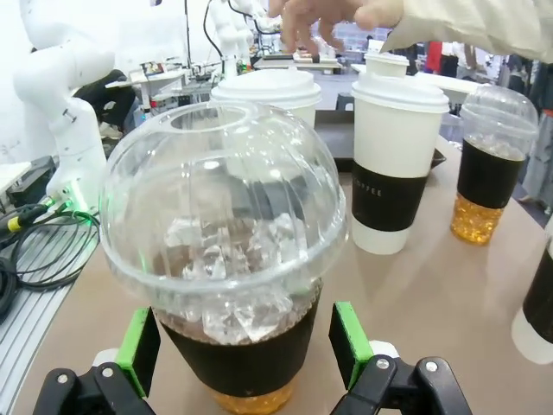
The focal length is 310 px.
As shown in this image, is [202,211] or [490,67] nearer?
[202,211]

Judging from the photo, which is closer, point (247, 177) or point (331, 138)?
point (247, 177)

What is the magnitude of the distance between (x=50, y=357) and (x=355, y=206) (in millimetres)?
319

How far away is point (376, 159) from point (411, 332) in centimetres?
14.7

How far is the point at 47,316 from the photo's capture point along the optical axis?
15.59 inches

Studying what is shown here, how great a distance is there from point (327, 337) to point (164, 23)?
244.3cm

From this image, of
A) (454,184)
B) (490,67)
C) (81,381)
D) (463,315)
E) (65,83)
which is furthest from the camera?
(490,67)

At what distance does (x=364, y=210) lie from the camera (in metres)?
0.29

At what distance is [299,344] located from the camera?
4.86 inches

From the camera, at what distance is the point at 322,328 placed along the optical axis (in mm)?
235

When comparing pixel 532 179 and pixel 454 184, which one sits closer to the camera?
pixel 454 184

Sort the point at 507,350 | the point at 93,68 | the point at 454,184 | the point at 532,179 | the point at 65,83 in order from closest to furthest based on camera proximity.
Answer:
1. the point at 507,350
2. the point at 454,184
3. the point at 65,83
4. the point at 93,68
5. the point at 532,179

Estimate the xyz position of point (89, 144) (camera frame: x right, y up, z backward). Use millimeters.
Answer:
(-412, 155, -590)

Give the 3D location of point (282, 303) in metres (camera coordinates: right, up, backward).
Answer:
(0.002, -0.028, -0.095)

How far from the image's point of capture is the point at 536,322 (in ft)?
0.56

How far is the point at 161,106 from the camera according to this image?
238.7 centimetres

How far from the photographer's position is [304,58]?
2.08 metres

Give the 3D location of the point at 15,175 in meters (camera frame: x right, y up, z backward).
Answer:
(-0.810, 0.122, -0.717)

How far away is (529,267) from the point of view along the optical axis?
27.2 centimetres

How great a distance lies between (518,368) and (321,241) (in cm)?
23.3

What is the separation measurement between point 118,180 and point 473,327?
0.903 ft

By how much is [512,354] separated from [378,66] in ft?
1.67

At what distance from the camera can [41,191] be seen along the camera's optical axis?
2.367 feet
